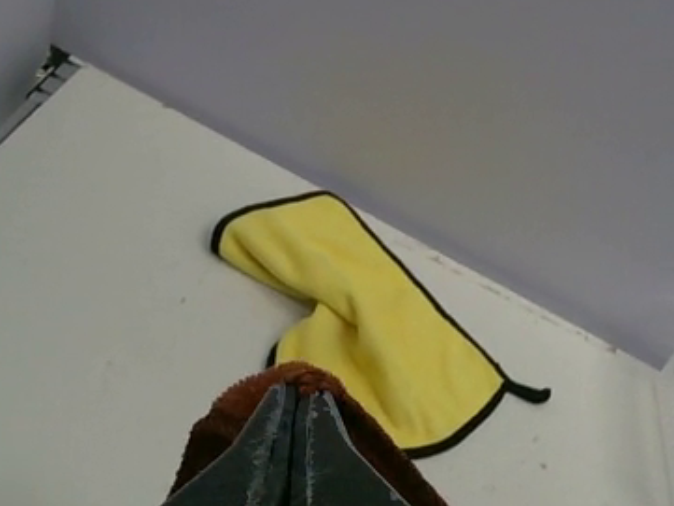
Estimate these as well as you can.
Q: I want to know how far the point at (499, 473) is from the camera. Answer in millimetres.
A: 636 millimetres
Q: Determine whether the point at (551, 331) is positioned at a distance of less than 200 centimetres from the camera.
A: Yes
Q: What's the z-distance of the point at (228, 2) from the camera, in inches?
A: 27 inches
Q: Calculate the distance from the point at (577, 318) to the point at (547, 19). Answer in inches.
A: 14 inches
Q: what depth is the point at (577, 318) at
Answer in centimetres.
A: 82 centimetres
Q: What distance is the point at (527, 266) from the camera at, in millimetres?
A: 799 millimetres
